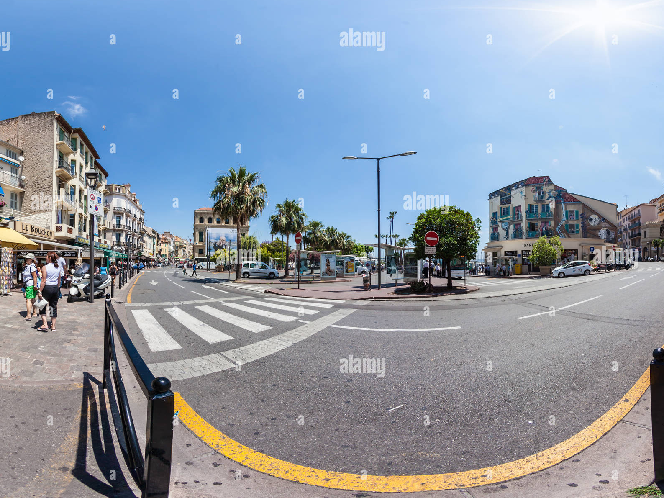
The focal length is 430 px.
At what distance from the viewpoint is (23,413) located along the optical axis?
127 inches

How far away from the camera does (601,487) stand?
320 centimetres

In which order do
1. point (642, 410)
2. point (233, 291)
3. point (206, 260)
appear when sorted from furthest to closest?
point (206, 260) → point (233, 291) → point (642, 410)

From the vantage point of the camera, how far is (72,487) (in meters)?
2.40

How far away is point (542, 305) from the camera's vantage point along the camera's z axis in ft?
45.3

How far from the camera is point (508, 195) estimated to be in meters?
68.3

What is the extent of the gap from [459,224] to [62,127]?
32318mm

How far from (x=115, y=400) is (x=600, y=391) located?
4.92 m

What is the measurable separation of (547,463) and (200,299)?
1218 cm

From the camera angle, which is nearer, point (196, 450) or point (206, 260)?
point (196, 450)

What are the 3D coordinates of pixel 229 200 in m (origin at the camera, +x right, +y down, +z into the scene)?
(-8.13, -3.66, 31.92)

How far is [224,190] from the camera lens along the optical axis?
32.2 metres

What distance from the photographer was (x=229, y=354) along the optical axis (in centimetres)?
594

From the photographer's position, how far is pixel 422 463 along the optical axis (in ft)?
10.8

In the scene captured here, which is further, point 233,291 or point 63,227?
point 63,227

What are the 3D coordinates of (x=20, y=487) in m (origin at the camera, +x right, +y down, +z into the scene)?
(-1.96, 1.51, 2.32)

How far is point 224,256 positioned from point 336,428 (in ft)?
218

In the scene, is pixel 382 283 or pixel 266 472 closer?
pixel 266 472

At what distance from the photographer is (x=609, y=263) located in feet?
166

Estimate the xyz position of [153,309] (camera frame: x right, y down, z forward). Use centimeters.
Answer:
(-496, 165, 1098)

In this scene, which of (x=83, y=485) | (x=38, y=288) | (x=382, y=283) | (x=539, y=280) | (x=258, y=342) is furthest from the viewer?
(x=539, y=280)

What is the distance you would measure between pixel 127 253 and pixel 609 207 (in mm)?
66739

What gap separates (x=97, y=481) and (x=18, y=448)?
81 cm
